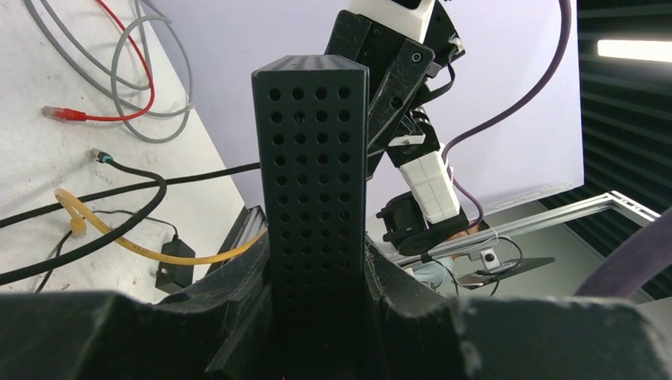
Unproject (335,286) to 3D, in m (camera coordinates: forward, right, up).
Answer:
(0.082, 0.000, -0.022)

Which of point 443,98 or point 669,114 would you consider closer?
point 443,98

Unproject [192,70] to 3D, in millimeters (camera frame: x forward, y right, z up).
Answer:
(795, -331, 290)

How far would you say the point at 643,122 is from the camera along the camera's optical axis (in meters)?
2.359

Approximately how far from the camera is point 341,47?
0.734ft

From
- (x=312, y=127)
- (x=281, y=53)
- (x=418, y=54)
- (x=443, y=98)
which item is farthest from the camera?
(x=443, y=98)

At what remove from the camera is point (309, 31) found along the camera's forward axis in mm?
759

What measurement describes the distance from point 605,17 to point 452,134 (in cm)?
234.0

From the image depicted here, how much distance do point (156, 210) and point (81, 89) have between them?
7.94 inches

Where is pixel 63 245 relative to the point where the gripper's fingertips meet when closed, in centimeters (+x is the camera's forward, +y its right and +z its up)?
(23.0, -29.7, -4.1)

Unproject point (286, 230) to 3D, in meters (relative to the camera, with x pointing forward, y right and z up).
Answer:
(0.088, -0.012, -0.009)

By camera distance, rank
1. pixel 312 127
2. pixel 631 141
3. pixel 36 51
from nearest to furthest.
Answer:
pixel 312 127, pixel 36 51, pixel 631 141

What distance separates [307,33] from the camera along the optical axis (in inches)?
29.96

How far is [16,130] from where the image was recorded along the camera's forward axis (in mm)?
370

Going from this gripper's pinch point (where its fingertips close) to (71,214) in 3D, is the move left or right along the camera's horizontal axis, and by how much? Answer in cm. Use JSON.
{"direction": "left", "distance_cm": 29.7}

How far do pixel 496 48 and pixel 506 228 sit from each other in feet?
1.557

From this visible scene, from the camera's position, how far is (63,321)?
0.107 feet

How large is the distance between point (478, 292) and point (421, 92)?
70.1cm

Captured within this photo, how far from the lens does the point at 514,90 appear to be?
34.51 inches

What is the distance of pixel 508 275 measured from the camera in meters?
0.830

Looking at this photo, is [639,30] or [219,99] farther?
[639,30]

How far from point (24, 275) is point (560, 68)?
1096mm

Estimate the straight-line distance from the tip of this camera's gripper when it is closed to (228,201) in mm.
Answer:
700

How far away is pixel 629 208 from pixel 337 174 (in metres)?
1.063

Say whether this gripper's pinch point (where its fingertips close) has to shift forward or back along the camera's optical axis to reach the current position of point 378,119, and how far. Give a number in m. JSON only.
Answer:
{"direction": "forward", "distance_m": 0.075}

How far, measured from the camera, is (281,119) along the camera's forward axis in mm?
78

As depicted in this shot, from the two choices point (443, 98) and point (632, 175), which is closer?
point (443, 98)
